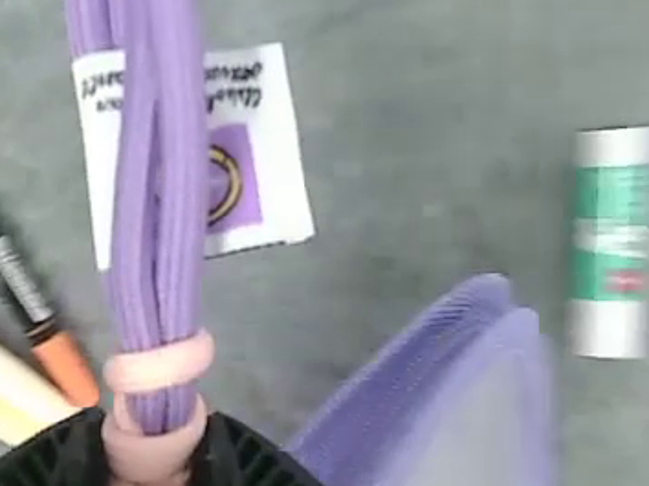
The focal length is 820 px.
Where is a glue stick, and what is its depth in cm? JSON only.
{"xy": [613, 241], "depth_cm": 30.0}
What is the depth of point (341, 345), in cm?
29.0
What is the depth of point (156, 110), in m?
0.108
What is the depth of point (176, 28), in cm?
10.4
